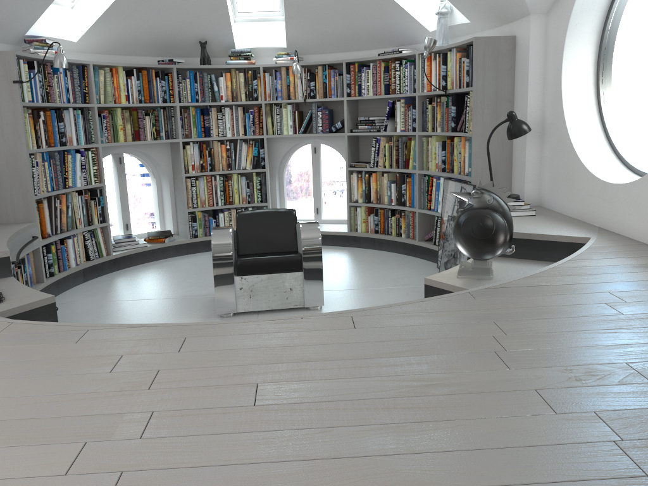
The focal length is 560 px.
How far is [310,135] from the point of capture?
628 centimetres

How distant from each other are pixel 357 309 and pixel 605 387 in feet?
3.14

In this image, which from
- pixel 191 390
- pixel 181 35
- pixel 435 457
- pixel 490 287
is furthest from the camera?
pixel 181 35

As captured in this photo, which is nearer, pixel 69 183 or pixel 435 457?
pixel 435 457

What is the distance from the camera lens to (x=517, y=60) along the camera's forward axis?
4.54 m

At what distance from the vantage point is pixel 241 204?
6.43 meters

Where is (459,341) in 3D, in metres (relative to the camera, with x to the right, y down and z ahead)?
(0.46, 0.39, 1.91)

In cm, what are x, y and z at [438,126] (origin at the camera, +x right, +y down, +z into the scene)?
(109, -95, 535)

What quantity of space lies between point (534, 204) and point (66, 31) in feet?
14.7

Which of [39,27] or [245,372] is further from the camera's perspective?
[39,27]

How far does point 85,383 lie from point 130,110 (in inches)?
181

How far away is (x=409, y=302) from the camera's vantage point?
2.32m

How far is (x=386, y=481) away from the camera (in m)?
1.19

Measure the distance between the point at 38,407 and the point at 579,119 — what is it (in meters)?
3.86

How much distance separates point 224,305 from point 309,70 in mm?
3188

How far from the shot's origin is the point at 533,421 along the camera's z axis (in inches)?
55.2

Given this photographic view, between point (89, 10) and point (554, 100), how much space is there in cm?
419

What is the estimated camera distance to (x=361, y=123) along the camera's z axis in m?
6.13

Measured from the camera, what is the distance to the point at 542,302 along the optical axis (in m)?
2.26

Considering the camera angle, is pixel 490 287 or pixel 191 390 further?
pixel 490 287

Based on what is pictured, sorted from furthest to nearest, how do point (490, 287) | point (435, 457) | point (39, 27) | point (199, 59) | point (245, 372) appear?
point (199, 59) > point (39, 27) > point (490, 287) > point (245, 372) > point (435, 457)

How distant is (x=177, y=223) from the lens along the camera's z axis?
6501 mm

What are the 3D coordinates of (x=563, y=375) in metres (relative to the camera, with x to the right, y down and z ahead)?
(0.70, 0.44, 1.64)
